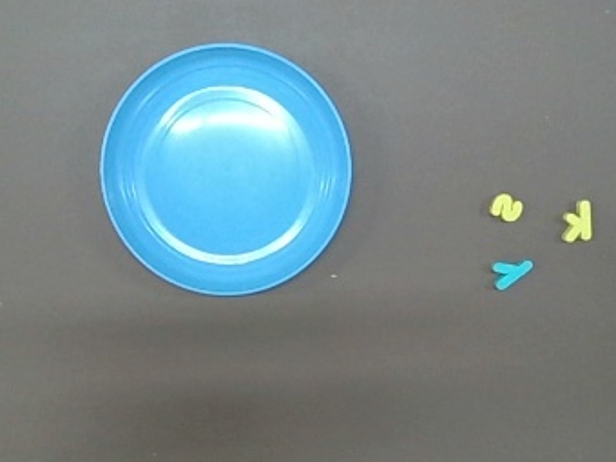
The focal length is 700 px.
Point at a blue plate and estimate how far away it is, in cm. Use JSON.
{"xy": [225, 165], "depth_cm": 56.5}
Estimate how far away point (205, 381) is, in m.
0.599
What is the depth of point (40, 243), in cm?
58.3
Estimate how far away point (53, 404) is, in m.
0.602
